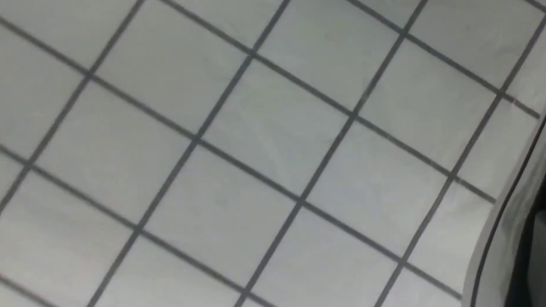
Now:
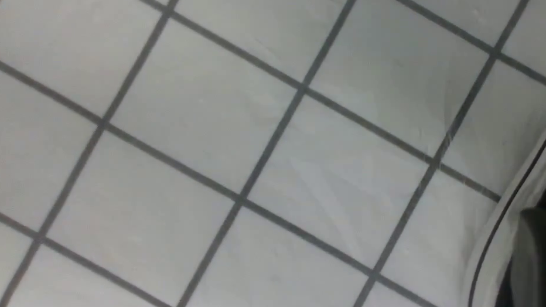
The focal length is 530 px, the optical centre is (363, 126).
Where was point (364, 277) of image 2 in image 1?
[292, 203]
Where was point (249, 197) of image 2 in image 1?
[204, 137]
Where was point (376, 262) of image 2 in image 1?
[303, 191]
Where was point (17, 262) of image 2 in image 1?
[9, 182]
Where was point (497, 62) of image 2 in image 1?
[405, 40]
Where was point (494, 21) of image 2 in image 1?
[404, 9]
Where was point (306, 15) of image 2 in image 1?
out of view
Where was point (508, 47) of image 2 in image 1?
[413, 29]
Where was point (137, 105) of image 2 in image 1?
[118, 60]
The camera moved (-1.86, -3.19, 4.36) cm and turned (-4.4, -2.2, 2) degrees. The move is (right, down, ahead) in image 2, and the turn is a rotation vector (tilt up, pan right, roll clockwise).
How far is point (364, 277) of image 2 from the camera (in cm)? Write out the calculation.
In image 1: (292, 203)
Lens distortion: small
With the camera's turn undone = (292, 203) rotated by (4.4, 2.2, -2) degrees = (315, 164)
Shift in y = 164 − 277 = -113 px
Pixels from centre = 164 − 126 = 38 px
Depth = (focal length × move down − pixels from centre × move ahead) / shift = (530 × (-3.19) − 38 × 4.36) / (-113) = (-1690.7 − 165.68) / (-113) = -1856.38 / (-113) = 16.4 cm
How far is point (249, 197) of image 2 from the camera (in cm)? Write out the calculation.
In image 1: (204, 137)
Lens distortion: small
With the camera's turn undone = (204, 137) rotated by (4.4, 2.2, -2) degrees = (226, 102)
Shift in y = 102 − 197 = -95 px
Pixels from centre = 102 − 126 = -24 px
Depth = (focal length × move down − pixels from centre × move ahead) / shift = (530 × (-3.19) − (-24) × 4.36) / (-95) = (-1690.7 − (-104.64)) / (-95) = -1586.06 / (-95) = 16.7 cm
